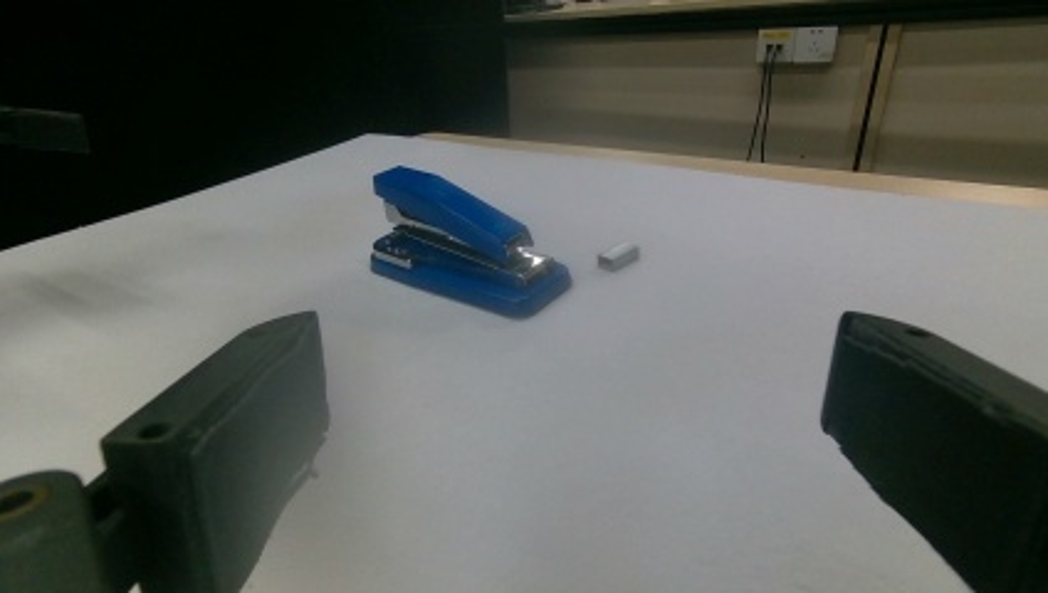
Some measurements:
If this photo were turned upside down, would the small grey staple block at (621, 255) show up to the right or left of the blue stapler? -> Left
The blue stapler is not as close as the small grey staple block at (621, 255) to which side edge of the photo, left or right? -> Right
